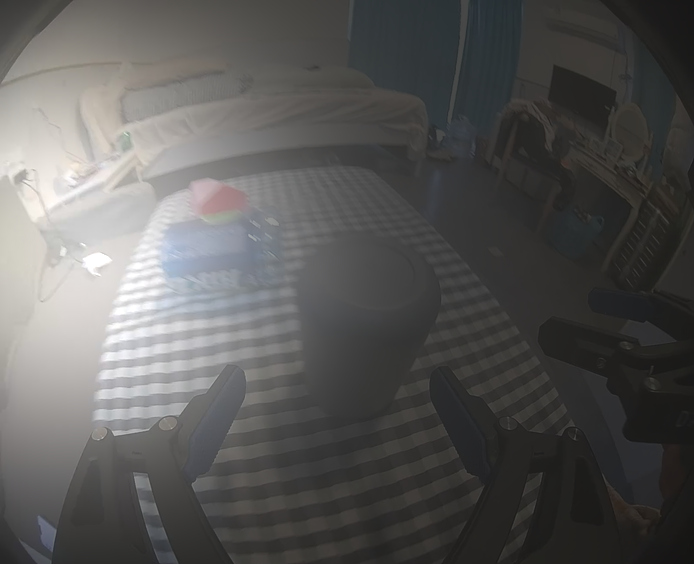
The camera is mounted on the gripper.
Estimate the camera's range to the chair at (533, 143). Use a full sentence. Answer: The chair at (533, 143) has a depth from the camera of 109.7 centimetres.
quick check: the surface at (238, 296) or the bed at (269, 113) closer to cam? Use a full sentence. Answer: In the comparison between the surface at (238, 296) and the bed at (269, 113), the closer to the camera is the surface at (238, 296).
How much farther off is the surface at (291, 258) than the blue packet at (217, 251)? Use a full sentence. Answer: Relative to the camera, the surface at (291, 258) is deeper than the blue packet at (217, 251) by 7.9 centimetres.
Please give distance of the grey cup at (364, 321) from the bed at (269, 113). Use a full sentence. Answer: The direct distance between the grey cup at (364, 321) and the bed at (269, 113) works out to 155.8 centimetres.
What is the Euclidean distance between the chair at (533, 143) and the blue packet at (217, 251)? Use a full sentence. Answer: From the chair at (533, 143) to the blue packet at (217, 251) it is 183.0 centimetres.
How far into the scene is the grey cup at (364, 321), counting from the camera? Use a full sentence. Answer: The grey cup at (364, 321) appears at a camera distance of 10.1 centimetres.
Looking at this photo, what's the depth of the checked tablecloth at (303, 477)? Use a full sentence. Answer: The checked tablecloth at (303, 477) appears at a camera distance of 13.7 centimetres.
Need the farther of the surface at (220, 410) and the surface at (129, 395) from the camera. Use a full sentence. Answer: Depth comparison of the surface at (220, 410) and the surface at (129, 395): the farther is the surface at (129, 395).
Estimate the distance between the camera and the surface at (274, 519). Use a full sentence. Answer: In camera coordinates, the surface at (274, 519) has a depth of 11.5 centimetres.
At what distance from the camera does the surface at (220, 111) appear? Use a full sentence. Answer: The distance from the camera to the surface at (220, 111) is 110.2 centimetres.
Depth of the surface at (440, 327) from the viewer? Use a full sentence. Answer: In this image, the depth of the surface at (440, 327) is roughly 22.1 centimetres.
